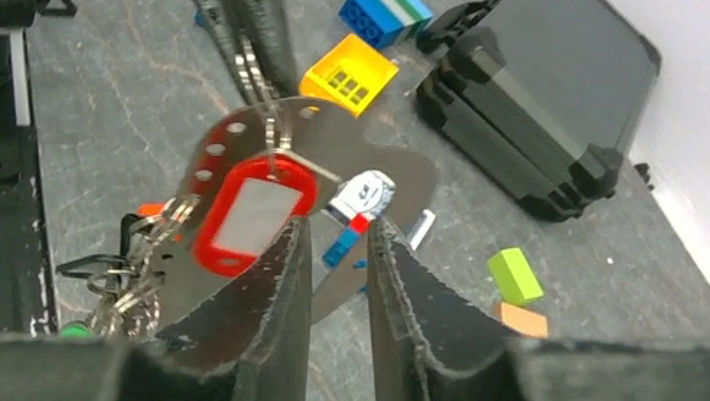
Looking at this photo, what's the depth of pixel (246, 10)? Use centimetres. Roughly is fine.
13
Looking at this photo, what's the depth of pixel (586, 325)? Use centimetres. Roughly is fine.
62
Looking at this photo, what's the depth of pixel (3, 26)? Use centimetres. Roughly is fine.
38
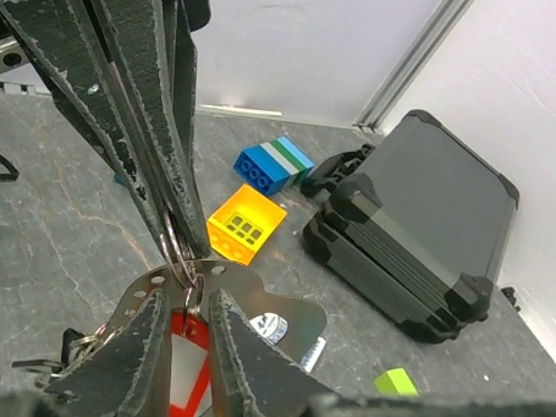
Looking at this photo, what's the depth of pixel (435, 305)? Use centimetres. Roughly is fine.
61
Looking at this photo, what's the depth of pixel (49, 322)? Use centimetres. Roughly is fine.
44
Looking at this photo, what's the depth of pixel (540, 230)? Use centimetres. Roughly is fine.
82
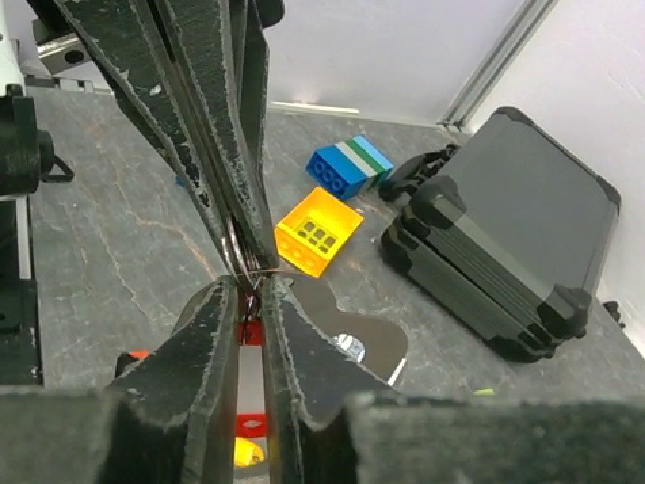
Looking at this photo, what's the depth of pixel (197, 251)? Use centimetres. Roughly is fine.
57
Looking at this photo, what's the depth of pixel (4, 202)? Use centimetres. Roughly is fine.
43
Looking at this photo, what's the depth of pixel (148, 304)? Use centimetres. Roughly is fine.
50
